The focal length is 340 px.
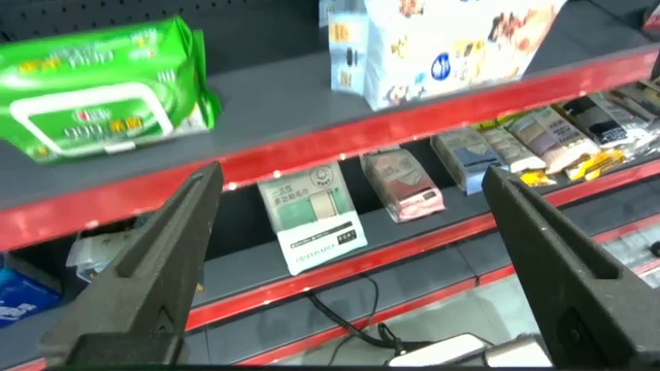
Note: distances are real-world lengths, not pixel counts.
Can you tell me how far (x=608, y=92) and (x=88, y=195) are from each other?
49.02 inches

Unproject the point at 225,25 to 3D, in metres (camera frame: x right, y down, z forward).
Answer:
(-0.164, -0.264, 0.537)

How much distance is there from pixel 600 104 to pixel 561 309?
1057mm

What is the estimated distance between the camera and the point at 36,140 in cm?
33.3

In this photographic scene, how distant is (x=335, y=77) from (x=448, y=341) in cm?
79.9

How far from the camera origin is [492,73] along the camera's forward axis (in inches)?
16.51

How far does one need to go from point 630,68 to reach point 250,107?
1.759 feet

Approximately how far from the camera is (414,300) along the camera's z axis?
111.2cm

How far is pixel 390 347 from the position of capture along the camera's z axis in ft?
3.564

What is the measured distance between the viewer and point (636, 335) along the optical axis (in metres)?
0.068

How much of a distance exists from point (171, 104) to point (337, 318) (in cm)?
87.6

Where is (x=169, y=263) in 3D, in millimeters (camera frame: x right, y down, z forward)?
(-39, 18, 83)

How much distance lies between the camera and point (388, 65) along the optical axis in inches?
14.09

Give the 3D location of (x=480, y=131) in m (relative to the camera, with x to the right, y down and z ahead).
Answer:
(0.423, -0.168, 0.947)

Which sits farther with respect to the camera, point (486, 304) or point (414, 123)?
point (486, 304)

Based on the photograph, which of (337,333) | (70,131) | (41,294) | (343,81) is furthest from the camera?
(337,333)

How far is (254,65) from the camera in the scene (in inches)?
18.61

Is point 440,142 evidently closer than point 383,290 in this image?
Yes

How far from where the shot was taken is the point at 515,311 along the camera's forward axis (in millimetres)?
1195

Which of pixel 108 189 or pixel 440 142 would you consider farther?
pixel 440 142

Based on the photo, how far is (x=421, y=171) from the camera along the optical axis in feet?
2.756

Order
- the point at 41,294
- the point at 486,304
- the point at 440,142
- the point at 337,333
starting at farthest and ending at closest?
the point at 486,304 > the point at 337,333 > the point at 440,142 > the point at 41,294

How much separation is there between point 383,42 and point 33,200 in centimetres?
39.1
